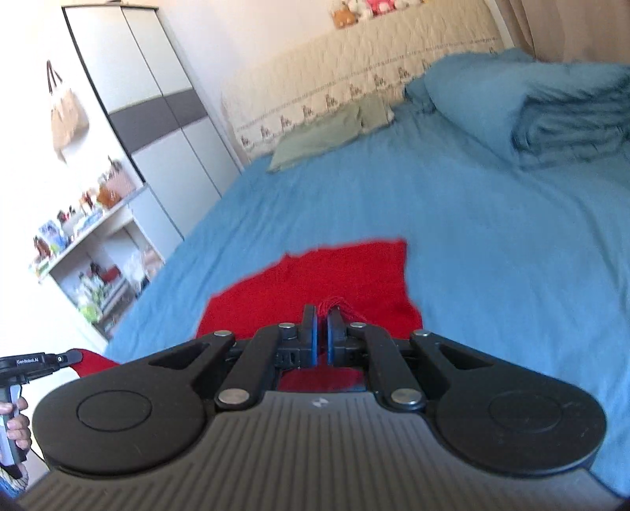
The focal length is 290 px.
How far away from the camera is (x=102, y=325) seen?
43.42 inches

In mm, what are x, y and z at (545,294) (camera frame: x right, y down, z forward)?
(298, 50, 305)

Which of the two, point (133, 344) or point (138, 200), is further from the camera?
point (138, 200)

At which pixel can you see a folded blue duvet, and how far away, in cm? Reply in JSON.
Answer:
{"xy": [551, 114], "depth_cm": 43.7}

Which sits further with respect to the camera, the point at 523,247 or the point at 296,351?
the point at 523,247

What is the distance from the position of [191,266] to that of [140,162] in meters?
0.717

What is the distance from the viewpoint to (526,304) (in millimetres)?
313

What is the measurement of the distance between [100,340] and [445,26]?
238.9 cm

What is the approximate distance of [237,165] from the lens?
196.2 centimetres

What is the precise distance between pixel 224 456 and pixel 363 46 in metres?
1.759

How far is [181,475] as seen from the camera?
3.5 cm

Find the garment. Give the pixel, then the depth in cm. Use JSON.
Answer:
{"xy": [335, 275], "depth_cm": 56.5}

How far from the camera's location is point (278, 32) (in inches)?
55.51

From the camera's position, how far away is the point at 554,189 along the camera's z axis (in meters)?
0.426

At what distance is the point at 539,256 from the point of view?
356mm

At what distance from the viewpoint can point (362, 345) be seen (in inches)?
3.73

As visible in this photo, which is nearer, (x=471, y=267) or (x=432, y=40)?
(x=471, y=267)

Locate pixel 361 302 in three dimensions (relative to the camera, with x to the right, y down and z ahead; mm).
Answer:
(65, 75, 470)

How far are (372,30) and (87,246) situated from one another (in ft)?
6.409

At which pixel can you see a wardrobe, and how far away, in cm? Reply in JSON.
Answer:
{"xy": [158, 98], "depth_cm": 136.8}
